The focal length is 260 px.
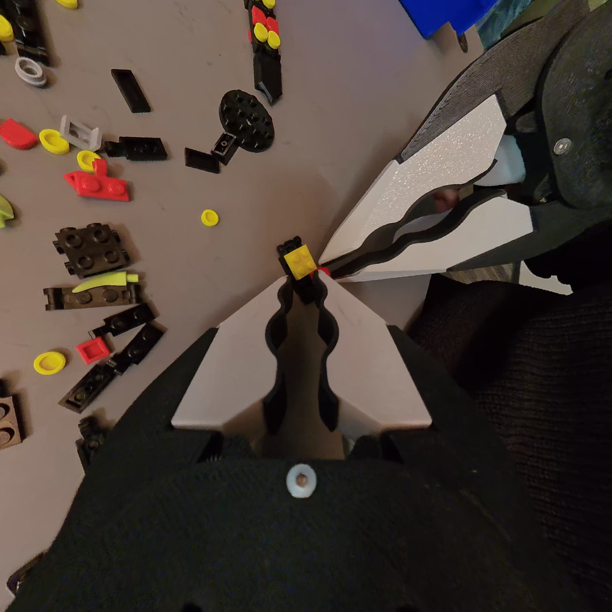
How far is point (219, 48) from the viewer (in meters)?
0.140

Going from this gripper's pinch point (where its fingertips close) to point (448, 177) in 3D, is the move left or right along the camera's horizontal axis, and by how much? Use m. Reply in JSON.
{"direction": "right", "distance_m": 0.065}

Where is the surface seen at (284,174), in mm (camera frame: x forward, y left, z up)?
(159, 13, 81)

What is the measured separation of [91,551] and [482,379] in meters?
0.217

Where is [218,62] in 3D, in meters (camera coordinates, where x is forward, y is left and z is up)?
(0.139, 0.047, 0.132)

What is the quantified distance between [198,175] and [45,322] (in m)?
0.089

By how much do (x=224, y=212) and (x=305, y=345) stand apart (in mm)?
88

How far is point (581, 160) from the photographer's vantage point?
10.6 cm

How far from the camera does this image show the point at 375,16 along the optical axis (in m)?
0.230

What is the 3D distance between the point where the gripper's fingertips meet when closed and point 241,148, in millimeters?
82

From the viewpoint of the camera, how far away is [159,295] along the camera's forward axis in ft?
0.374

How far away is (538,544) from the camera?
45 mm

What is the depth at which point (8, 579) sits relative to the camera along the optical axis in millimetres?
81

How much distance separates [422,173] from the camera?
117mm

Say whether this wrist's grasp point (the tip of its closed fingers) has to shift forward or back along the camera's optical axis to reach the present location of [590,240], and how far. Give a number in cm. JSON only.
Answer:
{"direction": "forward", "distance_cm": 7.6}

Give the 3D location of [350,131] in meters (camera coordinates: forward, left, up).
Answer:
(0.199, -0.035, 0.135)

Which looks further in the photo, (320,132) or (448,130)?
(320,132)

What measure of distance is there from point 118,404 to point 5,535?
4.6 cm

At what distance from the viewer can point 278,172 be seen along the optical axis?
15.6 cm

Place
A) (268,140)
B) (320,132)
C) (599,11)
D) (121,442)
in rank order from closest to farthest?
(121,442) → (599,11) → (268,140) → (320,132)

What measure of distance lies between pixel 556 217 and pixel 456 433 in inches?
4.81

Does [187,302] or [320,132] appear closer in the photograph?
[187,302]

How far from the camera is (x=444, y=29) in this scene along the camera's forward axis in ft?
1.035

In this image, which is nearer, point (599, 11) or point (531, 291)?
point (599, 11)

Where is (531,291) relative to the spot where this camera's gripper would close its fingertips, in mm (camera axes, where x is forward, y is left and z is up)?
(85, -208, -1)

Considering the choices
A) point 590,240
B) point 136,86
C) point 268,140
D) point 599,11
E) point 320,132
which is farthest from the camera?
point 590,240

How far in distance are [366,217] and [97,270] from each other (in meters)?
0.118
